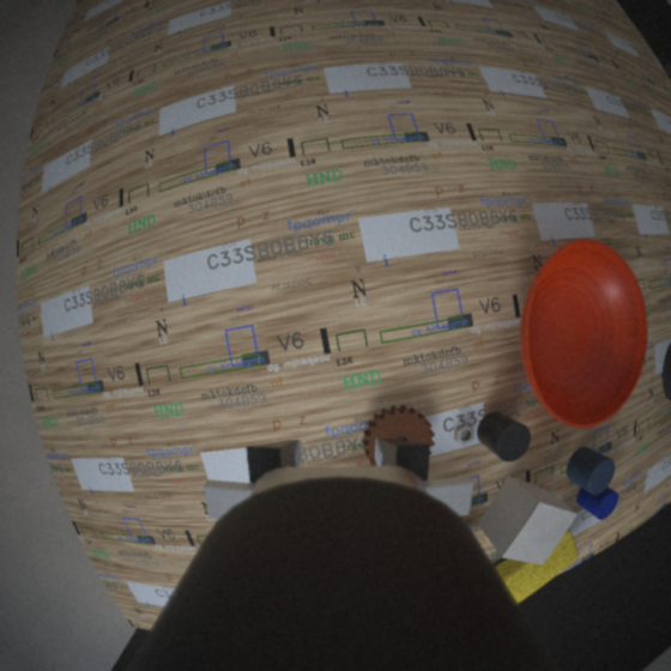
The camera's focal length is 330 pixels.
From the viewpoint of this photo, the gear seen at 397,427 is 25.4 cm away.
The z-distance from the camera to pixel 495,551 is 27.6 cm.
Pixel 361,181 and the nut seen at 466,437 are 24.1 cm apart.
